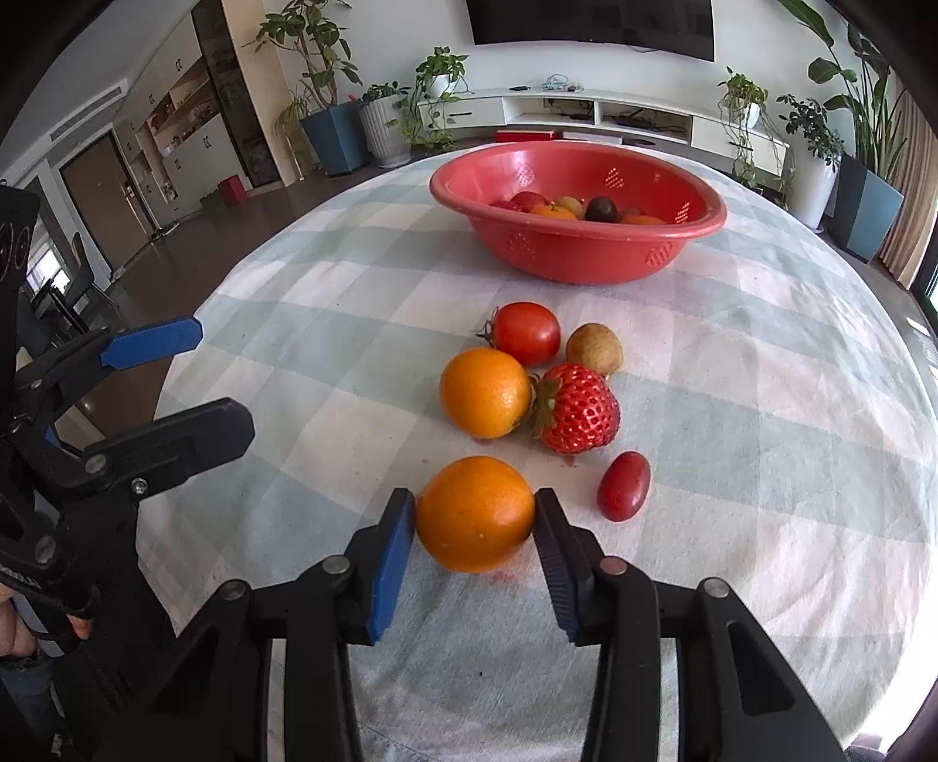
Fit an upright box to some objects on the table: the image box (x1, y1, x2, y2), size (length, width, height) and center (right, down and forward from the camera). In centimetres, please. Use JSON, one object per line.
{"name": "red strawberry", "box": [535, 363, 620, 454], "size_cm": [3.2, 2.8, 2.9], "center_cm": [4.1, 1.5, 13.3]}

